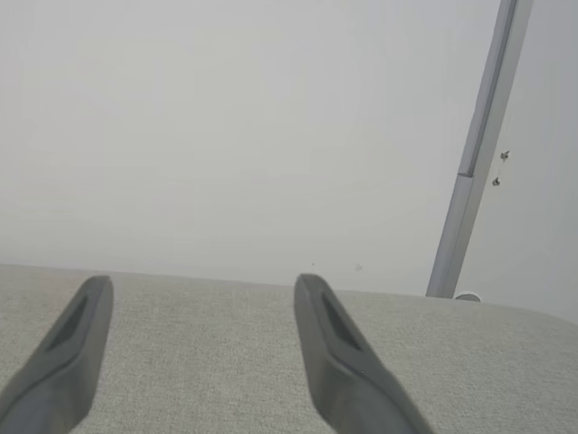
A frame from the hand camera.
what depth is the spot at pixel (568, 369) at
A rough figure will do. 41 centimetres from the camera.
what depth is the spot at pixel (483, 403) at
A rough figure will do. 35 centimetres from the camera.
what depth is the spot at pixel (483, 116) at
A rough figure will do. 68 centimetres from the camera.
